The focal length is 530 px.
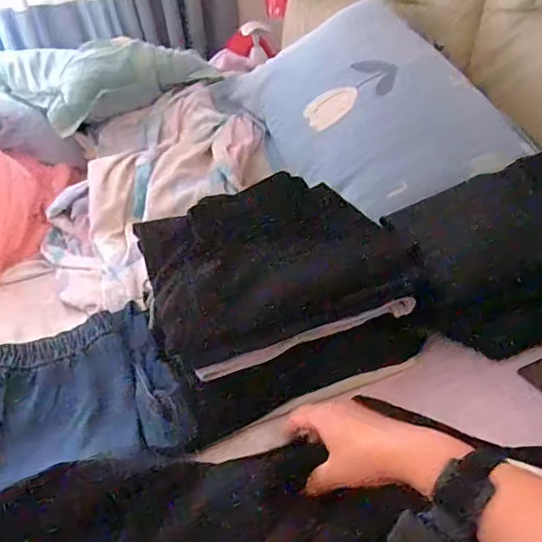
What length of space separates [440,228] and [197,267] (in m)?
0.322

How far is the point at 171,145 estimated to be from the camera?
112.8 centimetres

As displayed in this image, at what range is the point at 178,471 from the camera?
1.716 ft

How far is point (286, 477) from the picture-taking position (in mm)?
487

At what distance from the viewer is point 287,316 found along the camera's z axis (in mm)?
656

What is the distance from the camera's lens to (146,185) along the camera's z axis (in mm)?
1008

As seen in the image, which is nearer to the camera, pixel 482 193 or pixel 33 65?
pixel 482 193

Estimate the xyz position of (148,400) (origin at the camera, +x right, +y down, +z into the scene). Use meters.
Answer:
(-0.142, 0.150, 0.608)

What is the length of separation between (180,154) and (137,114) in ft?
0.530

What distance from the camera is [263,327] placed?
64.8 cm

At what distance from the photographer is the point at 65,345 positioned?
725 millimetres

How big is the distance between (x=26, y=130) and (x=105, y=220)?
0.386 metres

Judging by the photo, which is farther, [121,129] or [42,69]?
[42,69]

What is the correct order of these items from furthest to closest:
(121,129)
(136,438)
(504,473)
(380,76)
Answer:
(121,129) > (380,76) > (136,438) > (504,473)

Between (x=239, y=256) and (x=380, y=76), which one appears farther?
(x=380, y=76)

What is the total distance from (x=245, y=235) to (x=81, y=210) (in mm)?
459

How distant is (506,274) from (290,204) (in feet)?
0.986

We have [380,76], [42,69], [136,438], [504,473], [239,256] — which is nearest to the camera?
[504,473]

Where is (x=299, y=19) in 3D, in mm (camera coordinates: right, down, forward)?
(97, -866, 1817)

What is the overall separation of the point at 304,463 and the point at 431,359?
11.04 inches

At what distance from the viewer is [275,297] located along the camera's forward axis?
0.663m

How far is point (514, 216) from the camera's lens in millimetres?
668

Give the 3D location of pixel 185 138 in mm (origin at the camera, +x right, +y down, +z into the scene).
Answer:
(-189, -295, 1175)
